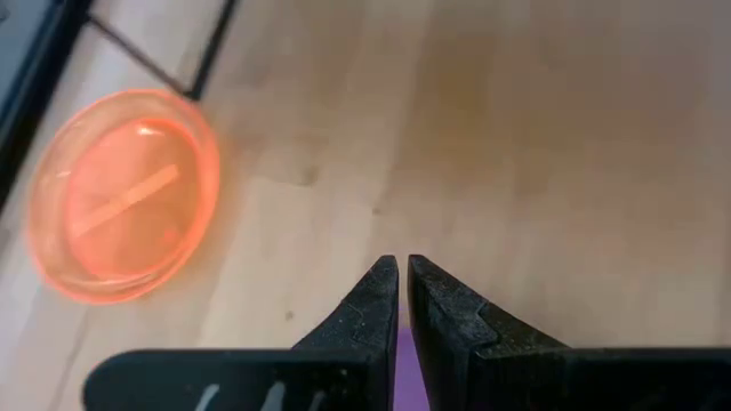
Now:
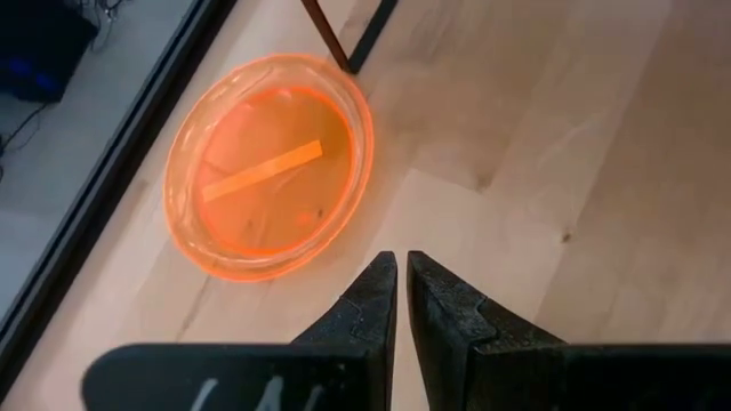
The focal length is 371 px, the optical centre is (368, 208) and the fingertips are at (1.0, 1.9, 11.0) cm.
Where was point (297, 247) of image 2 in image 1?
[165, 261]
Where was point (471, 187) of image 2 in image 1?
[302, 184]
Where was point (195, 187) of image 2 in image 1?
[63, 227]
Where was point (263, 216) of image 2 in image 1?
[130, 240]
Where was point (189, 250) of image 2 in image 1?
[63, 285]
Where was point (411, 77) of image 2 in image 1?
[246, 97]
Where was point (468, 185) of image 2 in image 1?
[300, 183]
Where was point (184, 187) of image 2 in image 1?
[51, 229]
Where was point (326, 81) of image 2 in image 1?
[171, 111]
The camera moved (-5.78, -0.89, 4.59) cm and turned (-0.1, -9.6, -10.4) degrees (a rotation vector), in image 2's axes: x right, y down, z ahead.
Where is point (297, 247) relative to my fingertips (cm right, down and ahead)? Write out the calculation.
In image 1: (165, 261)
Lens distortion: small
Corrected for the turn = (165, 261) rotated by (0.1, 9.6, 10.4) degrees = (234, 227)
Parallax in x = 234 − 297 = -63 px
Pixels from centre = 234 − 368 = -134 px
Depth = (focal length × move right − pixels from centre × move ahead) / parallax = (371 × (-5.78) − (-134) × 4.59) / (-63) = (-2144.38 − (-615.06)) / (-63) = -1529.32 / (-63) = 24.3 cm
Right of the camera = (x − centre x) × depth / focal length = (297 − 368) × 24.3 / 371 = -4.7 cm
Down from the camera = (y − centre y) × depth / focal length = (247 − 208) × 24.3 / 371 = 2.6 cm
Offset = (right, down, depth) − fingertips = (-4.7, 2.6, 24.3) − (1.0, 1.9, 11.0) = (-5.7, 0.7, 13.3) cm
Would the fingertips close on that exact spot? no
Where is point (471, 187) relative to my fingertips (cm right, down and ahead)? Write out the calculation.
In image 1: (302, 184)
Lens distortion: small
Corrected for the turn = (302, 184) rotated by (0.1, 9.6, 10.4) degrees = (370, 178)
Parallax in x = 370 − 471 = -101 px
Pixels from centre = 370 − 368 = 2 px
Depth = (focal length × move right − pixels from centre × move ahead) / parallax = (371 × (-5.78) − 2 × 4.59) / (-101) = (-2144.38 − 9.18) / (-101) = -2153.56 / (-101) = 21.3 cm
Right of the camera = (x − centre x) × depth / focal length = (471 − 368) × 21.3 / 371 = 5.9 cm
Down from the camera = (y − centre y) × depth / focal length = (187 − 208) × 21.3 / 371 = -1.2 cm
Offset = (right, down, depth) − fingertips = (5.9, -1.2, 21.3) − (1.0, 1.9, 11.0) = (4.9, -3.1, 10.3) cm
Would the fingertips close on that exact spot? no
